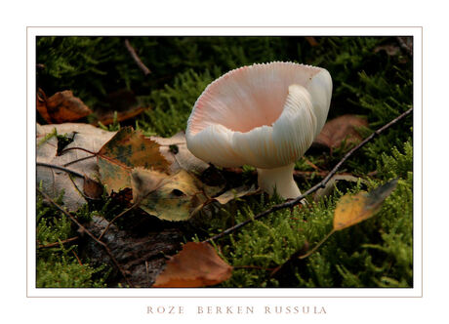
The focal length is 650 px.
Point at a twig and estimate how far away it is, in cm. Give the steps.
Pixel: (314, 187)
Endpoints: (205, 240), (412, 109)
Size in pixels = √((412 - 205)² + (240 - 109)²) = 245 px
Real size ≈ 8.9 cm
Depth = focal length × real size / size in pixels = 650 × 8.9 / 245 = 23.6 cm
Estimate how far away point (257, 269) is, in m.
0.224
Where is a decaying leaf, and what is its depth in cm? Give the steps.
Pixel: (65, 160)
Endpoints: (67, 208), (71, 123)
Size in pixels = √((71 - 67)² + (208 - 123)²) = 85 px
Real size ≈ 3.6 cm
Depth = focal length × real size / size in pixels = 650 × 3.6 / 85 = 27.5 cm
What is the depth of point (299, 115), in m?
0.232
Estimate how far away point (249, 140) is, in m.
0.234
